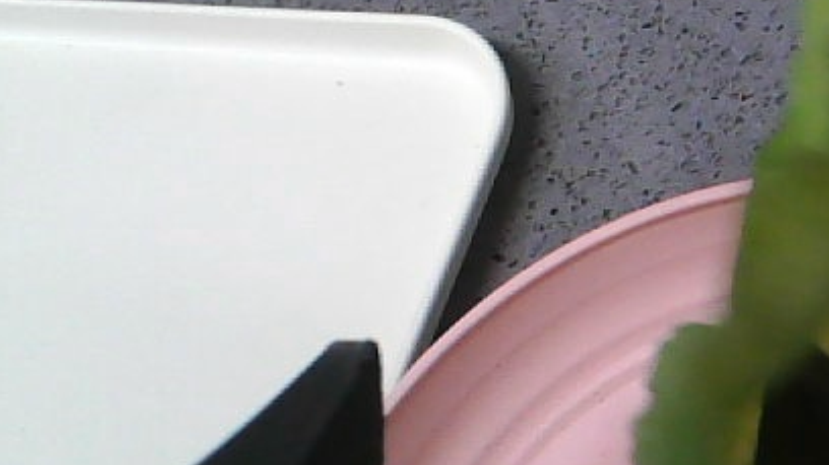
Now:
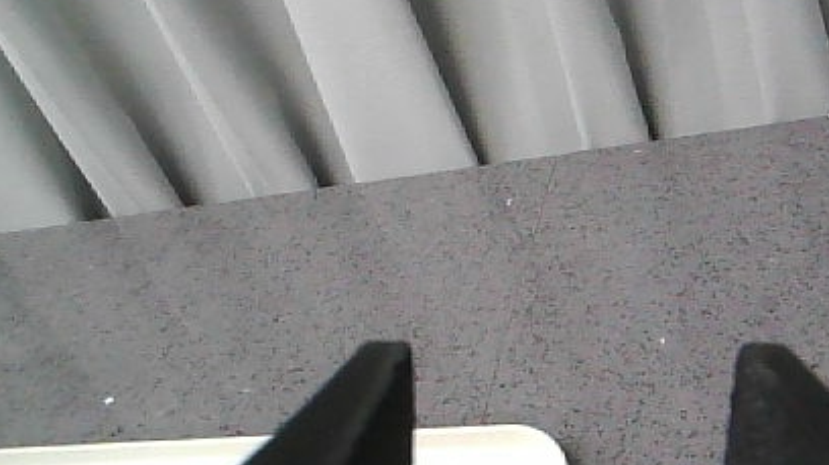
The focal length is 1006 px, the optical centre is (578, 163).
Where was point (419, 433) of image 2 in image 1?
[290, 20]
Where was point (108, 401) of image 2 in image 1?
out of view
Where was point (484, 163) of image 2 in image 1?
out of view
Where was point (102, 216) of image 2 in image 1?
out of view
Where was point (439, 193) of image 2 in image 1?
out of view
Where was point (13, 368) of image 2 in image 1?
out of view
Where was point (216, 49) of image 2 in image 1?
out of view
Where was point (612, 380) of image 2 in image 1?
out of view
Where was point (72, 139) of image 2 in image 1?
out of view
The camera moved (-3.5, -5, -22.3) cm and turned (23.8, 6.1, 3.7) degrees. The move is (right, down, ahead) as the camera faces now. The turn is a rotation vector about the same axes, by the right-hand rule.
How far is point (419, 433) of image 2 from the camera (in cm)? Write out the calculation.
Same point in image 1: (290, 20)
Lens distortion: small
Corrected for the turn = (290, 20) rotated by (-23.8, -6.1, -3.7) degrees = (162, 473)
Shift in x = 162 - 419 = -257 px
Pixels from centre = 162 - 578 = -416 px
Depth = (focal length * move right - pixels from centre * move ahead) / shift = (1006 * (-3.5) - (-416) * (-22.3)) / (-257) = (-3521 - 9276.8) / (-257) = -12797.8 / (-257) = 49.8 cm
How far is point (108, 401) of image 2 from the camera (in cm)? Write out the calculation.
Same point in image 1: out of view, so can't triangulate
Depth: about 60.1 cm
